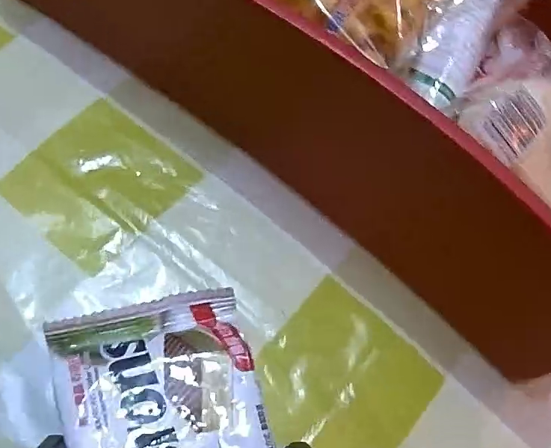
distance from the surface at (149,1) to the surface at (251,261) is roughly 9.6 cm
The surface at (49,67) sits 21.4 cm from the camera.
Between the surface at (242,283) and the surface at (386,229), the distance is 5.1 cm.
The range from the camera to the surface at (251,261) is 18.8 cm.
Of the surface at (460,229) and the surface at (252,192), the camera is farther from the surface at (252,192).
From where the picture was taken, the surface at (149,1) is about 17.7 cm away.
